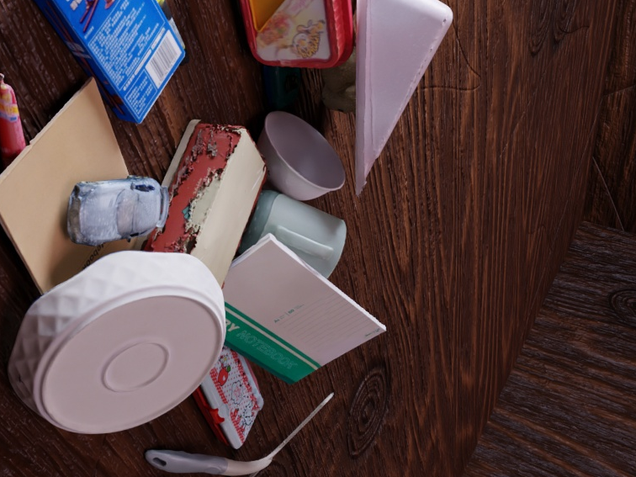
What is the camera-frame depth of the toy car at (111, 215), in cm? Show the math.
Edges: (66, 216), (169, 205)
Actual size across the line of sight ≈ 9.1 cm
Size in pixels = √((169 - 66)² + (216 - 205)²) = 104 px
Focal length ≈ 770 px
Depth = focal length × actual size / size in pixels = 770 × 9.1 / 104 = 67.4 cm
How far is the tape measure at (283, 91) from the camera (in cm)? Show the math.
Edges: (280, 67), (280, 110)
Actual size across the line of sight ≈ 4.9 cm
Size in pixels = 110 - 67 = 43 px
Depth = focal length × actual size / size in pixels = 770 × 4.9 / 43 = 87.7 cm
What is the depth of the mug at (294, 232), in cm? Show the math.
Edges: (250, 219), (340, 256)
Actual size across the line of sight ≈ 10.9 cm
Size in pixels = √((340 - 250)² + (256 - 219)²) = 97 px
Depth = focal length × actual size / size in pixels = 770 × 10.9 / 97 = 86.5 cm
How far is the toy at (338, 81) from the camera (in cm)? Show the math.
Edges: (355, 50), (354, 111)
Actual size across the line of sight ≈ 7.6 cm
Size in pixels = √((355 - 354)² + (111 - 50)²) = 61 px
Depth = focal length × actual size / size in pixels = 770 × 7.6 / 61 = 95.9 cm
